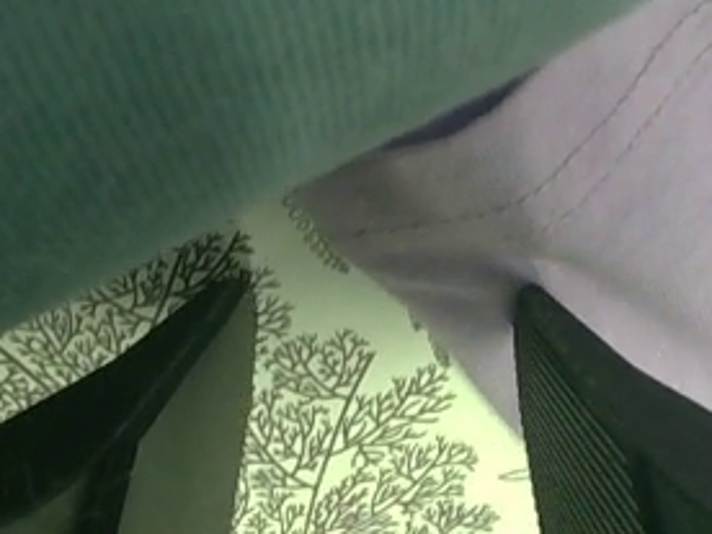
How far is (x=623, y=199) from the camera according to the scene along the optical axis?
0.474ft

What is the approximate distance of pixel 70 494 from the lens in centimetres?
7.6

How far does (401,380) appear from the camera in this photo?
6.48 inches

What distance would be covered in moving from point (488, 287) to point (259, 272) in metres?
0.034

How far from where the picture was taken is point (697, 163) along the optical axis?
5.66 inches

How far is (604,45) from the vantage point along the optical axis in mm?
137

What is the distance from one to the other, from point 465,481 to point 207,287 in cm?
6.2

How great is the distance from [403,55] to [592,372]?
70 millimetres

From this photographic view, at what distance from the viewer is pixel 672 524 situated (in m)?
0.069

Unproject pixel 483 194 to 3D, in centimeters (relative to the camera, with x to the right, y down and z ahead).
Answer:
(1.8, -1.0, 14.3)

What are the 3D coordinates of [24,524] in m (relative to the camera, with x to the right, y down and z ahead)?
(-0.021, 0.016, 0.065)

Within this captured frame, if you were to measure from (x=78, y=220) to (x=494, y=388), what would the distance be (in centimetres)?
12.8

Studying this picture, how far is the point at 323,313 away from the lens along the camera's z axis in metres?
0.156

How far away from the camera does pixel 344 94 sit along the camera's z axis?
0.150 feet

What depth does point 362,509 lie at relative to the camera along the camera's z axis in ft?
0.589

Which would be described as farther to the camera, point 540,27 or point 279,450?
point 279,450

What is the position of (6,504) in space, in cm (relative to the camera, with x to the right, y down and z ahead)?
(-2.5, 1.7, 7.3)

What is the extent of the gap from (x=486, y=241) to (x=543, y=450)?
0.036 meters

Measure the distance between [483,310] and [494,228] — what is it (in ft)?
0.051
